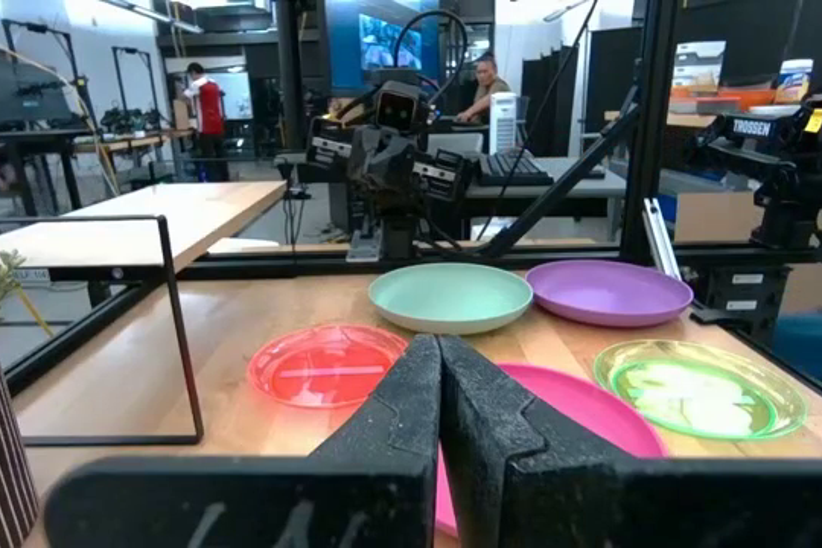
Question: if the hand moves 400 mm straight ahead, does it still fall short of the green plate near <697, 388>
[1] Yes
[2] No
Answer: [2] No

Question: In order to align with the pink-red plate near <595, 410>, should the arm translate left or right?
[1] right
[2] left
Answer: [1] right

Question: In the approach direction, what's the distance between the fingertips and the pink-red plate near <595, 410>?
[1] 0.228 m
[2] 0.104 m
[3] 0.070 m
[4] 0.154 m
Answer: [1] 0.228 m

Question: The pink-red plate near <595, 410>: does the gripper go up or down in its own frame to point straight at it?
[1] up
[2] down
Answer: [2] down

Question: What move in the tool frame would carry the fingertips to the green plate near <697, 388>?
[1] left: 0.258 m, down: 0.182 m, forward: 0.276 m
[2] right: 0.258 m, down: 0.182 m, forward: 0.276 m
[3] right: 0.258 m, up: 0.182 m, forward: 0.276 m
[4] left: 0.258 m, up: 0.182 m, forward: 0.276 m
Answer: [2] right: 0.258 m, down: 0.182 m, forward: 0.276 m

